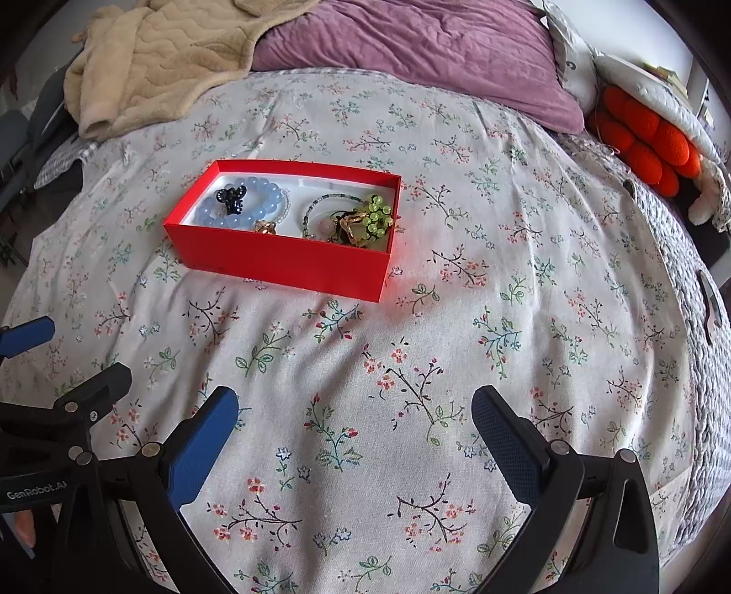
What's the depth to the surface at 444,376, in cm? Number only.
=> 18.9
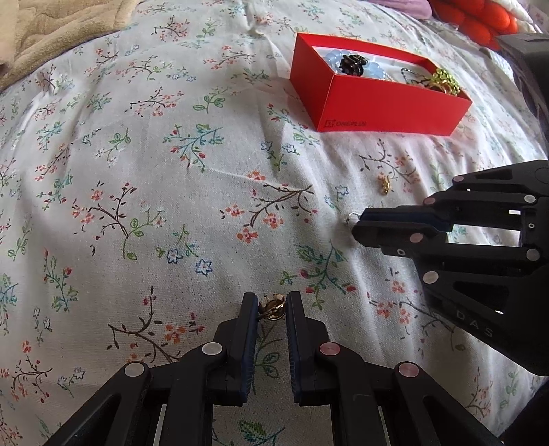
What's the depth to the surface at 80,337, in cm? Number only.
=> 10.9
